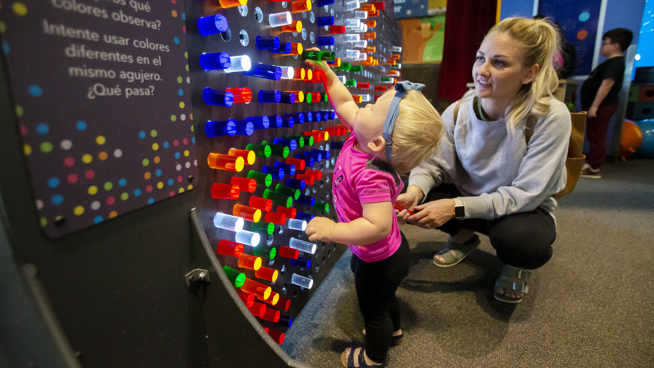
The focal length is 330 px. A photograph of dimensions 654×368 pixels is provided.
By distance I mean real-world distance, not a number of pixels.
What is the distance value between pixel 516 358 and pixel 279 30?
1087 millimetres

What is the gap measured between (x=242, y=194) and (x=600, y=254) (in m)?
1.70

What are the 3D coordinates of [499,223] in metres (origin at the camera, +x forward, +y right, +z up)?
(1.11, 0.57, -0.13)

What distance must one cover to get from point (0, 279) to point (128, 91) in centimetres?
27

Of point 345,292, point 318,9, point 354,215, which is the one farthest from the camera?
point 345,292

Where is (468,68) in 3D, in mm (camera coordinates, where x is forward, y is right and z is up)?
(3797, 1607, 1312)

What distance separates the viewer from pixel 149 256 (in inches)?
20.9

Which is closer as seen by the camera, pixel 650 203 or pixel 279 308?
pixel 279 308

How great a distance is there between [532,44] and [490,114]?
247mm

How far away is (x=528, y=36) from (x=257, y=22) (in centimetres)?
81

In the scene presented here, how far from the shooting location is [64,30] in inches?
14.8

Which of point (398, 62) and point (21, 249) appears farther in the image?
point (398, 62)

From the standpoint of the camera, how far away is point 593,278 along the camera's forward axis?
1.35 metres

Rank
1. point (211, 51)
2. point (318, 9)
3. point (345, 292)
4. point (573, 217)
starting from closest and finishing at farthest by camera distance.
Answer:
point (211, 51) → point (318, 9) → point (345, 292) → point (573, 217)

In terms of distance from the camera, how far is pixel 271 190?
842 mm

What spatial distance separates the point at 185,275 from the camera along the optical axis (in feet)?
1.99

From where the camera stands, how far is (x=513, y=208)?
42.3 inches

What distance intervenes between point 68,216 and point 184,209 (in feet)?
0.63

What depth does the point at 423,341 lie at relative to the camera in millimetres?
1005

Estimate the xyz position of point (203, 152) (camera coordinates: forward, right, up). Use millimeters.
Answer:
(617, -227, 59)

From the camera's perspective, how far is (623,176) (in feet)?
9.98

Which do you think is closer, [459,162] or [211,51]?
[211,51]

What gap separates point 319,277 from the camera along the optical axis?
121cm
